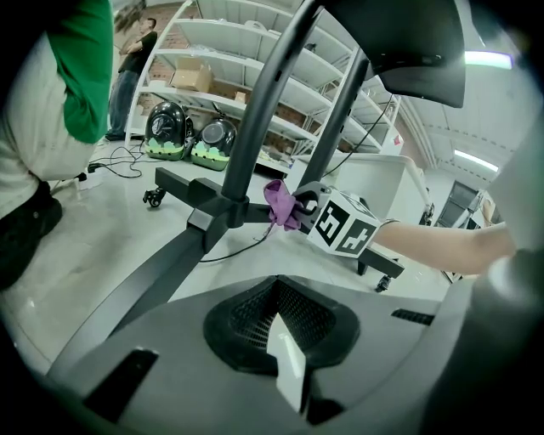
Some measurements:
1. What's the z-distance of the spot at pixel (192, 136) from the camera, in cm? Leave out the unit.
87.8
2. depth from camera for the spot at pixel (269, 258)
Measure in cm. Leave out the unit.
34.4
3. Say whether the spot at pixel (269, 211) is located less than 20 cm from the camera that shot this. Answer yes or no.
No
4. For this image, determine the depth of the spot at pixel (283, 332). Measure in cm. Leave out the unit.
17.7
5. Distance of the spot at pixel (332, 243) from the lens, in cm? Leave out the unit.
15.5
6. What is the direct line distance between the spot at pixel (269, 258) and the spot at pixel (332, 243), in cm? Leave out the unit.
22.6
